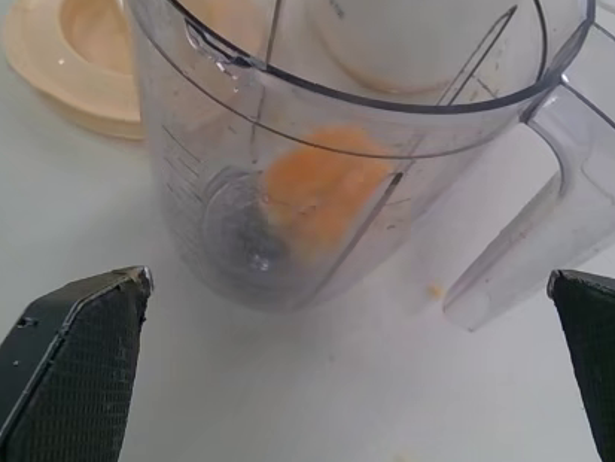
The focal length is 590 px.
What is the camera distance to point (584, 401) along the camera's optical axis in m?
0.090

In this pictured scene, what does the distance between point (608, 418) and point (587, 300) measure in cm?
1.7

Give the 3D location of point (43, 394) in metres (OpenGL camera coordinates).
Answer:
(-0.028, -0.017, -0.061)

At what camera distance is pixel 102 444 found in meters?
0.076

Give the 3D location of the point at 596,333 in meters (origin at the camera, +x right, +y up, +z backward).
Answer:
(0.043, -0.015, -0.085)

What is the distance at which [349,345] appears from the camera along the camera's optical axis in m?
0.267

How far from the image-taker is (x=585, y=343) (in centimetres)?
8.8

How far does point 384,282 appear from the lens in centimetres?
28.5

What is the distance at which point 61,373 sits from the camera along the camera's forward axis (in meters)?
0.065

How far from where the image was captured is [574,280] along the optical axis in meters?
0.092

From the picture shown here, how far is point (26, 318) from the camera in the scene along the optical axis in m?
0.072

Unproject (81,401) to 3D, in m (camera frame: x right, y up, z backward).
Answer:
(-0.027, -0.021, -0.070)

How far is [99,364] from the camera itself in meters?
0.075
